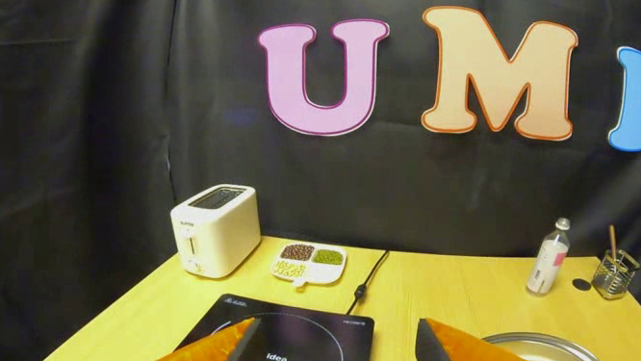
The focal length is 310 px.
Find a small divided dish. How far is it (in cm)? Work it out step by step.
Pixel: (309, 264)
Edge pixels: (273, 263), (345, 267)
Span in pixels = √((345 − 273)² + (267 − 263)²) = 72 px
Real span ≈ 15.9 cm
Depth = focal length × real span ÷ span in pixels = 310 × 15.9 ÷ 72 = 68.5 cm
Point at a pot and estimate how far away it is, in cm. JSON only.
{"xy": [543, 347], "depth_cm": 31.6}
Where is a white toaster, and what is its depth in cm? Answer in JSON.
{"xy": [215, 227], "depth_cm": 54.4}
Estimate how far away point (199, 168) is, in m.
0.763
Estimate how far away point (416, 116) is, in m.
0.599
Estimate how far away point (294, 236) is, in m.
0.778
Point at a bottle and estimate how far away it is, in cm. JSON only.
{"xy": [547, 259], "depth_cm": 49.4}
